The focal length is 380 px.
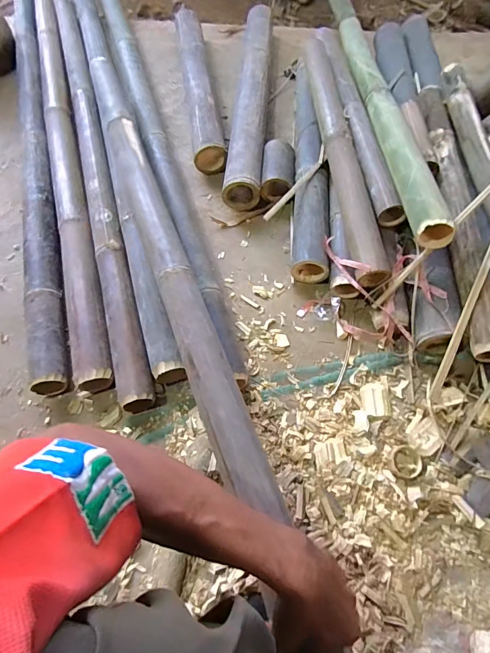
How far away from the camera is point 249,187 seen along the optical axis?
80.0 centimetres

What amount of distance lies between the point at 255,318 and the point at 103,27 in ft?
3.790

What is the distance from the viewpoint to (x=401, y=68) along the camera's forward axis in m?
0.953

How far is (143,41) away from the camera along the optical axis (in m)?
1.224

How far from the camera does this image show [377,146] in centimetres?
74.0

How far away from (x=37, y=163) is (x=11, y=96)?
1.282 feet

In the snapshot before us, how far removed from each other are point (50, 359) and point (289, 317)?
1.393 feet

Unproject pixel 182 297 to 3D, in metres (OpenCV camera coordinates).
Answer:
(-0.094, -0.044, 0.579)

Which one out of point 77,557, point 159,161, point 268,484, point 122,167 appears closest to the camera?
point 77,557

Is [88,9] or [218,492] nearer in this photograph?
[218,492]

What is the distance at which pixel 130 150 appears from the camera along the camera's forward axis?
77.0cm

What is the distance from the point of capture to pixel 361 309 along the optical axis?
72.1cm

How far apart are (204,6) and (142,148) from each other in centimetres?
132.7

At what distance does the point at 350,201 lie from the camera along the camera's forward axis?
2.314 ft

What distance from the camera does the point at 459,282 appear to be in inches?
24.80

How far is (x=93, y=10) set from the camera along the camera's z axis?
1.211 m

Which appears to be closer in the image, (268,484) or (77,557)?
(77,557)

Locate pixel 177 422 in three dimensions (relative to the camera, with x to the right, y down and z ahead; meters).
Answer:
(-0.112, 0.160, 0.638)

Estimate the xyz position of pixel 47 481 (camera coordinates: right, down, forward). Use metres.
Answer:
(-0.123, 0.096, 0.241)

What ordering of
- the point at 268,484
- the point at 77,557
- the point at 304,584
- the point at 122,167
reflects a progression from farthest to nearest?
the point at 122,167 → the point at 268,484 → the point at 304,584 → the point at 77,557

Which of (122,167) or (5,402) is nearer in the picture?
(5,402)

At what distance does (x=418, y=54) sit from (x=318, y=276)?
0.727 meters

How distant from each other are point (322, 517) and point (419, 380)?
27.6 centimetres
